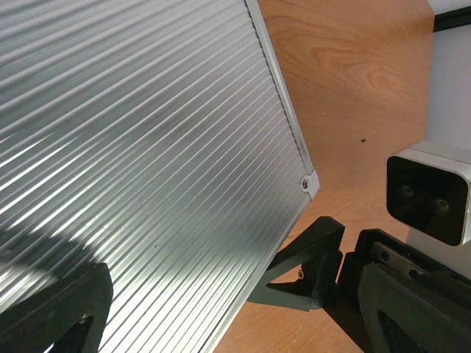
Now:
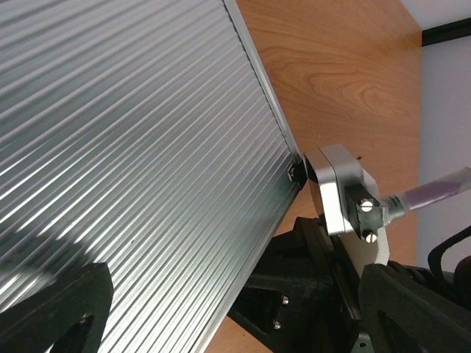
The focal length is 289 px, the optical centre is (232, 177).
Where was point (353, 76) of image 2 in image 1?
[361, 56]
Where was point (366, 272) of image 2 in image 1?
on the gripper
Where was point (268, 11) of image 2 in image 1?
out of view
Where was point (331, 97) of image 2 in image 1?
[338, 75]
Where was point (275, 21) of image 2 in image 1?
out of view
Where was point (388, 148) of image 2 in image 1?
[393, 134]
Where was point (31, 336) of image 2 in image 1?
on the gripper
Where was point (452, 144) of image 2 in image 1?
[458, 134]
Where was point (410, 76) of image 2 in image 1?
[419, 61]
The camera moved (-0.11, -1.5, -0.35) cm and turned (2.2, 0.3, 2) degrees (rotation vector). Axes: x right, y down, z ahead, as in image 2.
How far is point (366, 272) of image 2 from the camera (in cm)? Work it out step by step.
In image 1: it moves with the camera, so can't triangulate
Estimated depth ≈ 9.0 cm
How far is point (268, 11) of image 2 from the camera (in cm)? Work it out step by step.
In image 1: out of view, so can't triangulate
Estimated depth ≈ 25.2 cm
